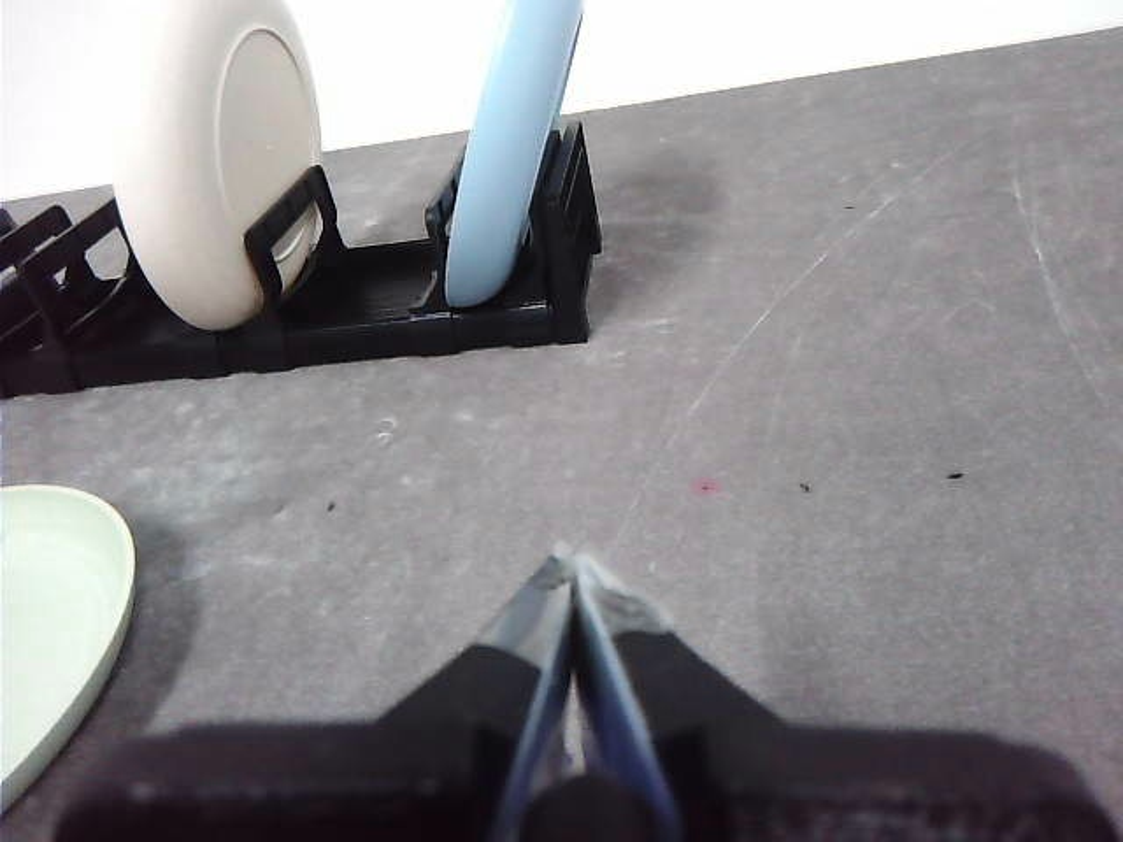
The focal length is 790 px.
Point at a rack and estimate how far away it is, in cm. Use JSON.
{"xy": [79, 328], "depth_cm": 46.6}
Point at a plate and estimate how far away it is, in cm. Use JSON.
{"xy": [67, 560], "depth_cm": 33.4}
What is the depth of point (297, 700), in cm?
26.2
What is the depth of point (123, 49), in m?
0.323
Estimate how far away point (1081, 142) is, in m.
0.484
